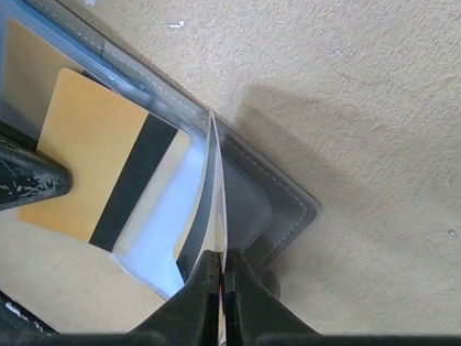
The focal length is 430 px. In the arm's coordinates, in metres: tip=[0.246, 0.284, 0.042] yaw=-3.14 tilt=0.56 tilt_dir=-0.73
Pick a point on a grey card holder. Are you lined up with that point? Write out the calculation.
Grey card holder: pixel (271, 209)
Going straight down, the gripper lands at: (255, 215)
Gap right in the picture ≈ 0.006 m
Gap up in the picture ≈ 0.004 m
Picture right, in the arm's axes = (cos(yaw), sin(yaw)) = (cos(-3.14), sin(-3.14)) = (-1.000, -0.002)
Picture up, in the arm's axes = (-sin(yaw), cos(yaw)) = (0.002, -1.000)
Move = gap right × picture right + gap up × picture up = 0.006 × (-1.000, -0.002) + 0.004 × (0.002, -1.000) = (-0.006, -0.004) m
Target = tip + move = (0.246, 0.284) + (-0.006, -0.004) = (0.240, 0.280) m
Distance to move = √((-0.006)² + (-0.004)²) = 0.007 m
Lined up (within 0.02 m)? 0.007 < 0.02, so yes
